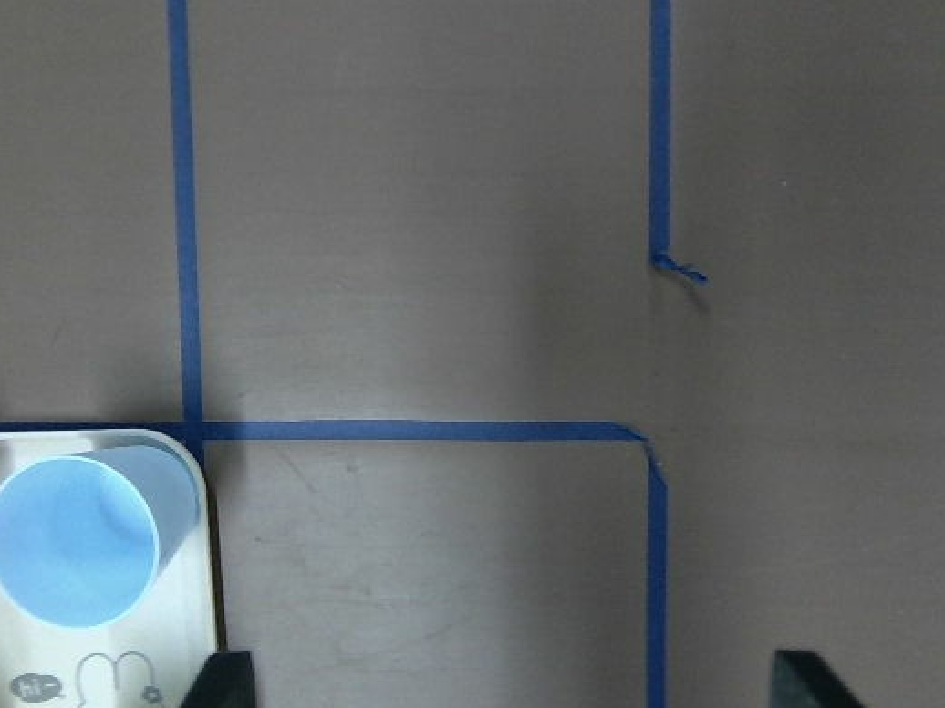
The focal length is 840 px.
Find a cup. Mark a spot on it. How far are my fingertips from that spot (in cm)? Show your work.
Where the fingertips would meet: pixel (520, 667), depth ≈ 16.0 cm
Cup: pixel (83, 530), depth ≈ 40.4 cm
Ahead = object depth − fingertip depth = 40.4 − 16.0 = 24.4 cm
Right of the fingertips ≈ -19.2 cm
Down from the fingertips ≈ 2.3 cm
Straight-line distance = √(ahead² + right² + down²) = √(24.4² + (-19.2)² + 2.3²) = 31.1 cm
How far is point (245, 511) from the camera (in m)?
0.44
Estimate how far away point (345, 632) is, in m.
0.45
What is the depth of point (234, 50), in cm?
42.2
